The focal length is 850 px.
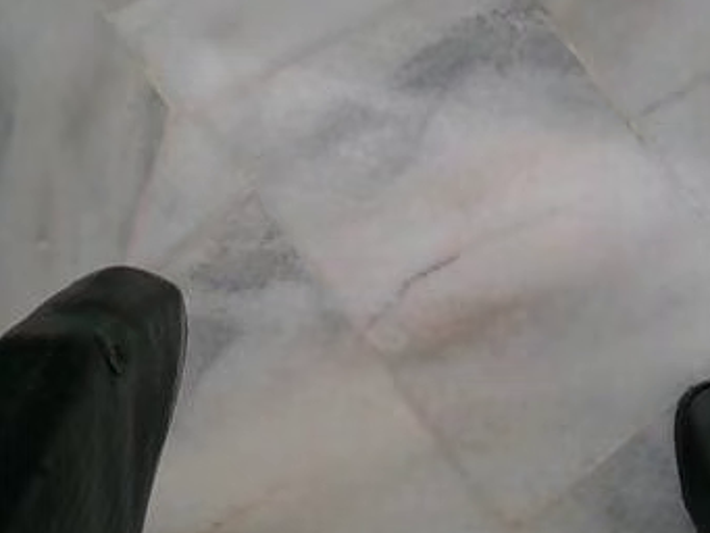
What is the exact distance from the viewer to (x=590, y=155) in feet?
2.227

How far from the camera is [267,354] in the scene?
2.346 feet

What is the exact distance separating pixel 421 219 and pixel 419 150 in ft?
0.191

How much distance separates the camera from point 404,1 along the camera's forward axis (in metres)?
0.723

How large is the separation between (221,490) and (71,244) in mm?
253

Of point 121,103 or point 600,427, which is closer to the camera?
point 600,427

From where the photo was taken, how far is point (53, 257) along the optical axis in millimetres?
767

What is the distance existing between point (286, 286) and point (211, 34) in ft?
0.774

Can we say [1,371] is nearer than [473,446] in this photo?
Yes

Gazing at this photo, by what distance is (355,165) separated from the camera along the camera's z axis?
2.350ft

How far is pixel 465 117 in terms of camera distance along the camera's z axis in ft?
2.302

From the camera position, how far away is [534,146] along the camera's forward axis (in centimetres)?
68.8

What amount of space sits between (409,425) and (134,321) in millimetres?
615

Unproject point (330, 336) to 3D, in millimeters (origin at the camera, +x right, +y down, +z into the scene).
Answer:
(-20, 58, 706)

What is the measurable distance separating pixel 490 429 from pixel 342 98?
0.302 metres

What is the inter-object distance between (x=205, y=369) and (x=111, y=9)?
340mm

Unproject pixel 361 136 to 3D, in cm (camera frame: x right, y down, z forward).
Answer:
(0.6, -11.0, 71.8)

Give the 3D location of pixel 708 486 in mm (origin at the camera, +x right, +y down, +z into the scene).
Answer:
(250, 155, 586)

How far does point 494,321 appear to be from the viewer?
0.680 metres

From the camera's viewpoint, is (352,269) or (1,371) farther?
(352,269)

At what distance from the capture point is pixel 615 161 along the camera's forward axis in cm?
67.4

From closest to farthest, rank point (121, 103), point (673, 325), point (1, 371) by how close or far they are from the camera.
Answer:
point (1, 371), point (673, 325), point (121, 103)

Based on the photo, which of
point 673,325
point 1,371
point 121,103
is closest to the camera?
point 1,371
